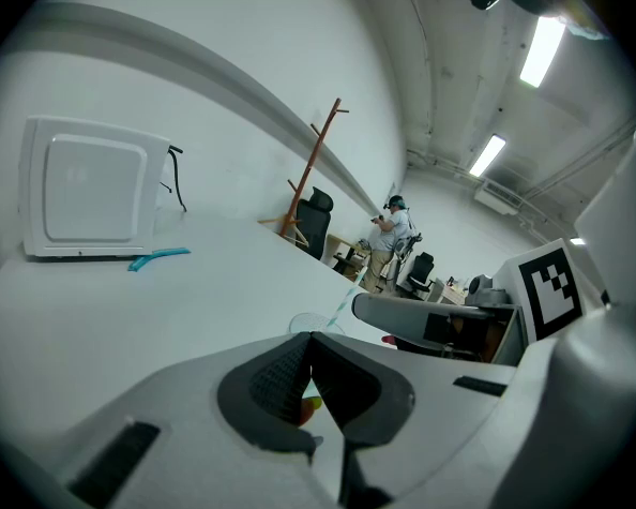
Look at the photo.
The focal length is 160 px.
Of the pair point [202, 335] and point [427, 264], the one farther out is point [427, 264].
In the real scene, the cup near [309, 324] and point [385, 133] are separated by 270.7 cm, point to point.
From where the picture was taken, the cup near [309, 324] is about 19.9 cm away.
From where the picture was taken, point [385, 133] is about 192.8 cm away.
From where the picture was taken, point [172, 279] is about 26.0 cm away.
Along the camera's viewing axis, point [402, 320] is 11.1 cm out.
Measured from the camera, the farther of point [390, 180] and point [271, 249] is point [390, 180].
